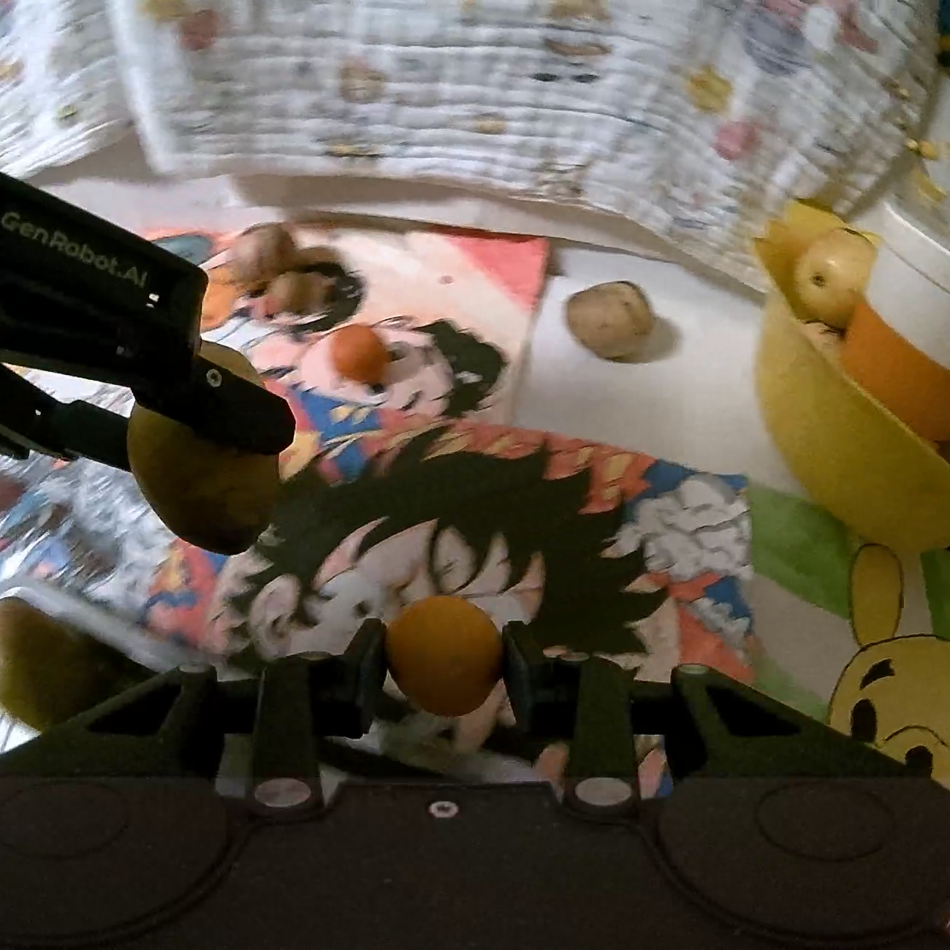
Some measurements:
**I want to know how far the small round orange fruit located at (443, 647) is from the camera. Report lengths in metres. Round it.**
About 0.13 m

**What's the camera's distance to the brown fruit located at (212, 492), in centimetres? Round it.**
About 16 cm

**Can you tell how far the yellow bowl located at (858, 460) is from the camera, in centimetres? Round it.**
About 19 cm

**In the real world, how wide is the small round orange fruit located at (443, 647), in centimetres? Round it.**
About 3 cm

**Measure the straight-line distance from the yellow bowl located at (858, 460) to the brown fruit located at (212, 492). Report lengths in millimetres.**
About 253 mm

